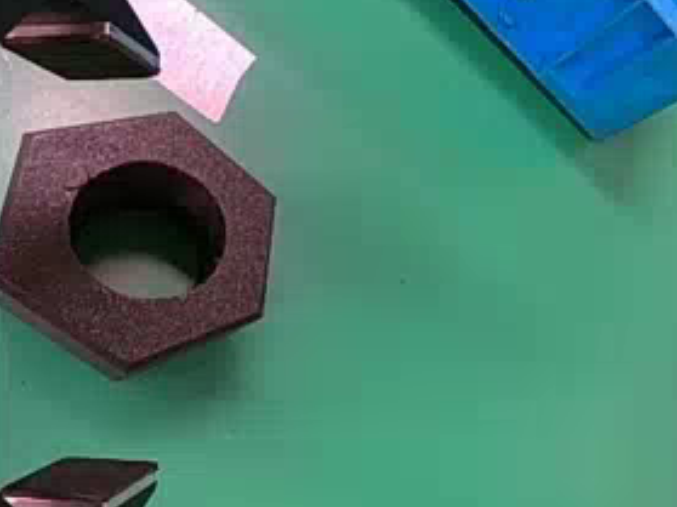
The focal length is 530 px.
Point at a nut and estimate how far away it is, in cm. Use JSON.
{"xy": [30, 202], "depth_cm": 16.3}
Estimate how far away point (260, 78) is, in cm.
27.8
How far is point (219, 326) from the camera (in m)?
0.186
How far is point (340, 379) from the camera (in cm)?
26.2
